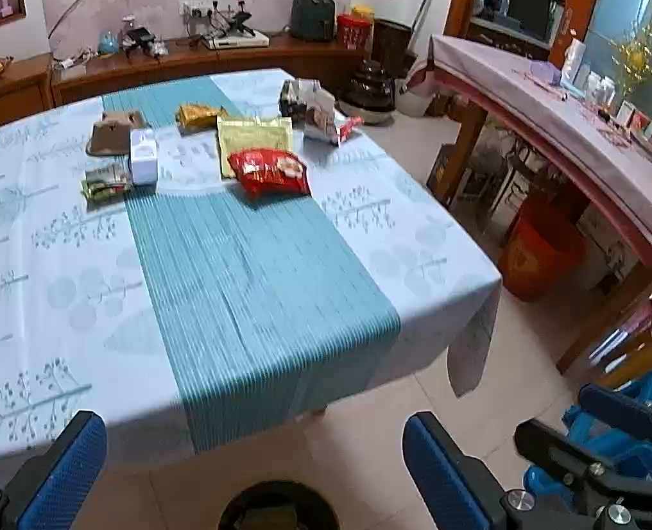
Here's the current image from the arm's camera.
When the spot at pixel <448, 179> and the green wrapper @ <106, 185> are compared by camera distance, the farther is the spot at pixel <448, 179>.
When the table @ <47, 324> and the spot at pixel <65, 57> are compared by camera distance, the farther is the spot at pixel <65, 57>.
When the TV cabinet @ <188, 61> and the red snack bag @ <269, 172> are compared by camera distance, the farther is the TV cabinet.
